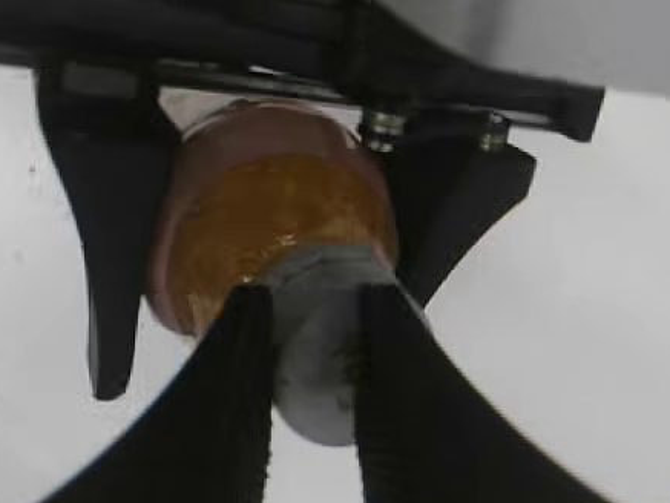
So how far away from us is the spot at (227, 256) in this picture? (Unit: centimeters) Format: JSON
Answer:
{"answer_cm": 14.0}
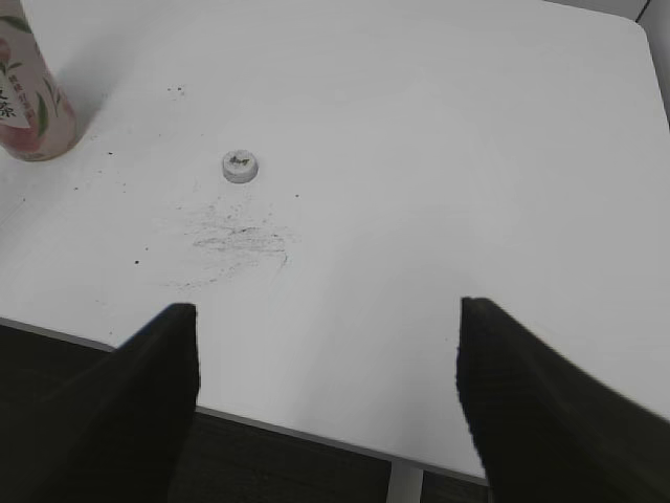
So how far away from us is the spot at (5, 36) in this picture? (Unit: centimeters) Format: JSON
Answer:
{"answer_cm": 34.7}
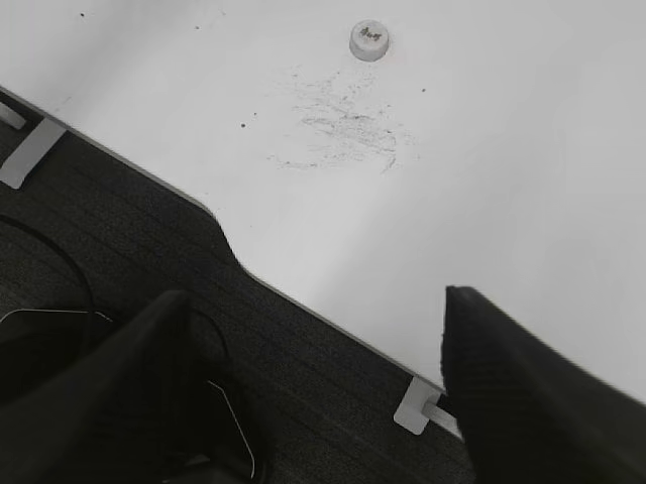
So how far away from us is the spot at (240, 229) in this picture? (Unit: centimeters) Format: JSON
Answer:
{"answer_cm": 33.9}
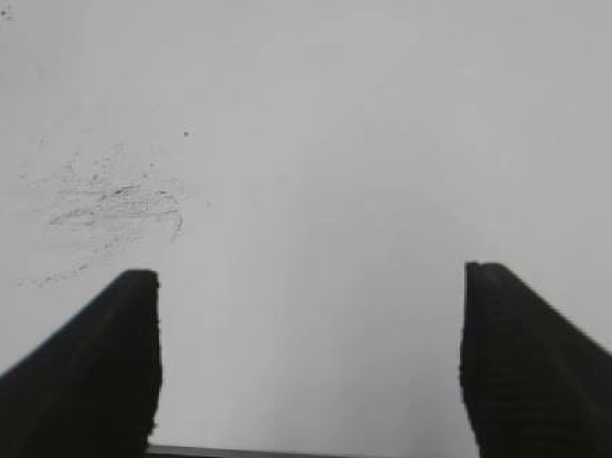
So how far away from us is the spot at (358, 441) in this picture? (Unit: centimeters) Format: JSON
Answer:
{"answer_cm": 34.6}
